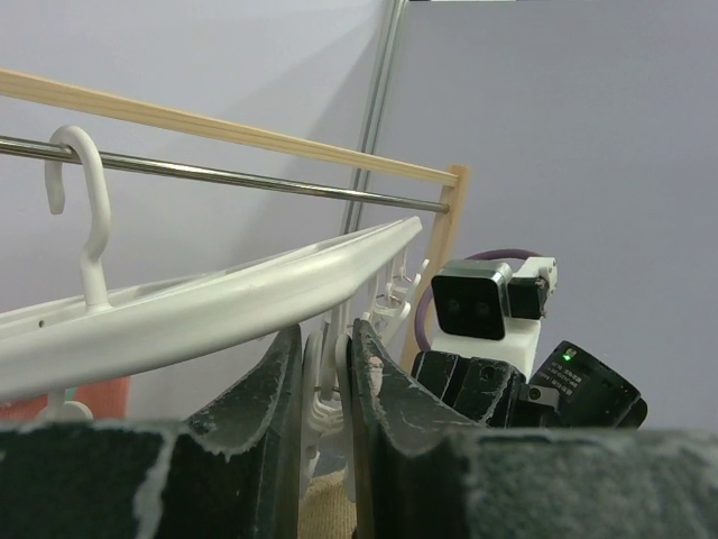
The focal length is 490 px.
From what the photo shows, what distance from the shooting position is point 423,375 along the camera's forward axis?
0.887ft

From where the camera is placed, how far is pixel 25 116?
49.1 centimetres

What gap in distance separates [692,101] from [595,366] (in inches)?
25.43

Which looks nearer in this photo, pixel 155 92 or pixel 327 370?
pixel 327 370

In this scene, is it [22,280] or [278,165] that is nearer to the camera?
[22,280]

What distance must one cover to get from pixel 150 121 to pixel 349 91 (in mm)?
684

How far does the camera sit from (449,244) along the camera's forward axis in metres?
0.540

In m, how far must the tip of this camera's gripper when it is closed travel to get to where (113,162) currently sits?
0.209

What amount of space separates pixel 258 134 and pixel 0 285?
1.217ft

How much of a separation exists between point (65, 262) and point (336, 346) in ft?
1.775

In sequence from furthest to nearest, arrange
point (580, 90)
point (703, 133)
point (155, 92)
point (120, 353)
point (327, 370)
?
point (580, 90) > point (703, 133) > point (155, 92) > point (327, 370) > point (120, 353)

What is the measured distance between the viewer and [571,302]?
84.7cm

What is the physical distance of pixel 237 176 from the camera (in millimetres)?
352

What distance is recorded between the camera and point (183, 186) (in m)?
0.670

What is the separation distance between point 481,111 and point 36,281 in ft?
2.499

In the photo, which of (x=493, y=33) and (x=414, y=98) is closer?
(x=493, y=33)

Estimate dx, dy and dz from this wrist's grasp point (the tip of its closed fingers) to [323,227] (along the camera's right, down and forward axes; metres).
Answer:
(-0.061, -0.102, 0.808)

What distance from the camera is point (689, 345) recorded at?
766 millimetres

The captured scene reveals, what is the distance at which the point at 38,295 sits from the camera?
1.765ft

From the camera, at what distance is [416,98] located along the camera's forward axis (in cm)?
96.2

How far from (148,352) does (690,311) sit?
857 millimetres

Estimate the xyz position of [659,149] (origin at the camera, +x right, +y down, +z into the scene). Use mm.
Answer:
(464, -185, 770)

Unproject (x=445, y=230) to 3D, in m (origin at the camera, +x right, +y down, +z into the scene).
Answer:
(0.094, -0.042, 0.533)

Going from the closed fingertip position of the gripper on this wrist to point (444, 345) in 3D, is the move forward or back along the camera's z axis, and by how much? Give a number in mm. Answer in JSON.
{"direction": "forward", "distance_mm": 145}

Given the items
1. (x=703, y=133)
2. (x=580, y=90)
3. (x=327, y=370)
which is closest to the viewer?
(x=327, y=370)

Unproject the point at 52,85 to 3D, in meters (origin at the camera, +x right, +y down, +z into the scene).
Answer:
(-0.163, -0.098, 0.248)

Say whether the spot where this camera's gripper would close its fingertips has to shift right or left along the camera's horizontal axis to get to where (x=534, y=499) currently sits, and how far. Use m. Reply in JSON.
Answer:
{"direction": "right", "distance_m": 0.021}
